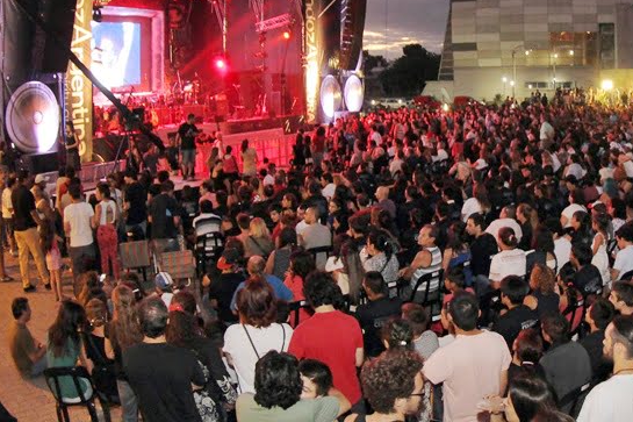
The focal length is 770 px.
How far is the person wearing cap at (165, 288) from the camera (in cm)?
641.0
